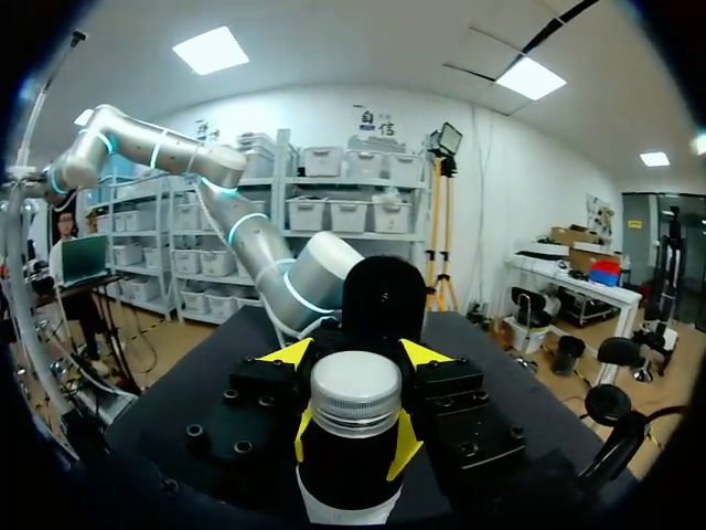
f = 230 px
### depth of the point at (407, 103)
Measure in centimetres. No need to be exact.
Maybe 202 cm.

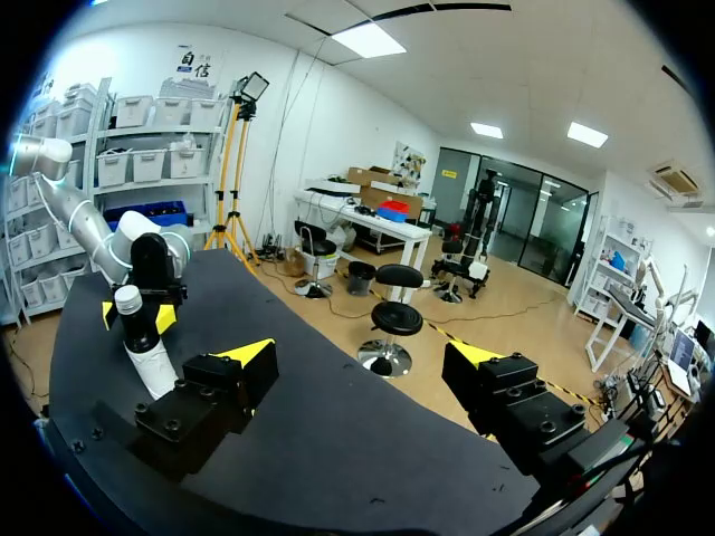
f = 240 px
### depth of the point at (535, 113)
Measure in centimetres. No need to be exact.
Maybe 198 cm.

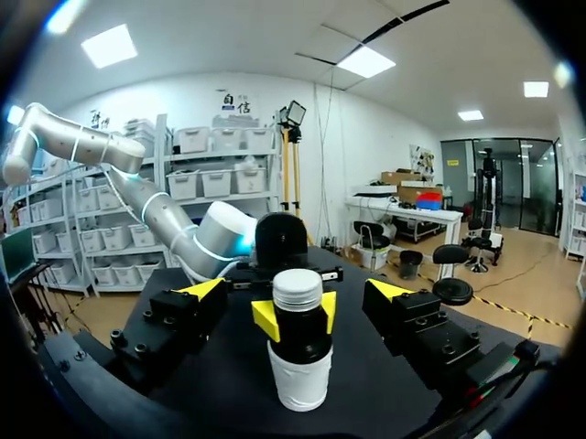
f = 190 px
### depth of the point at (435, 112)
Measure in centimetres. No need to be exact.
Maybe 289 cm.

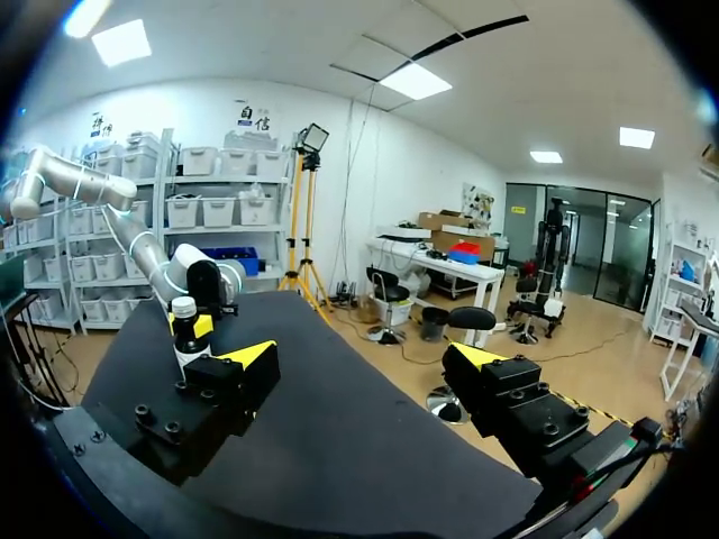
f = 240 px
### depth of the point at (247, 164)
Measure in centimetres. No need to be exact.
Maybe 166 cm.

